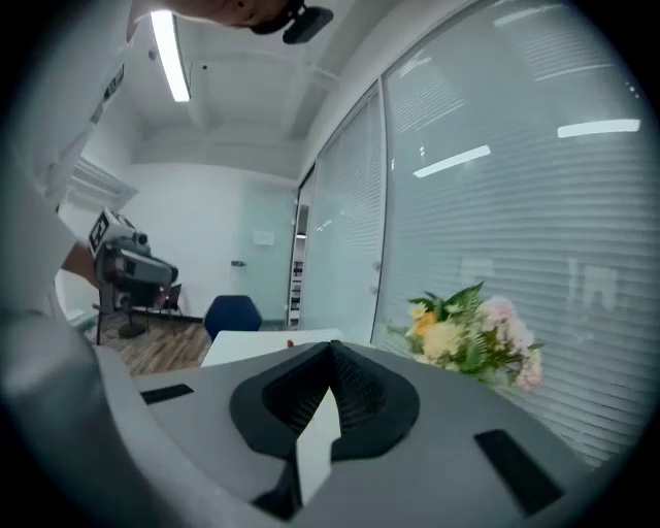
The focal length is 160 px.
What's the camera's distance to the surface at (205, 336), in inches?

65.1 in

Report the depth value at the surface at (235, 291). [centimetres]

201.3 cm

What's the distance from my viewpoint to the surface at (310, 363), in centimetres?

8.1 cm

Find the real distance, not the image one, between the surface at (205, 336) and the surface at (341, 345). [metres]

2.495 m

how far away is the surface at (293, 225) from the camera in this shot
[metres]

2.264 m

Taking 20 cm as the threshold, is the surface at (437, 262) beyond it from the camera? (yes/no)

yes

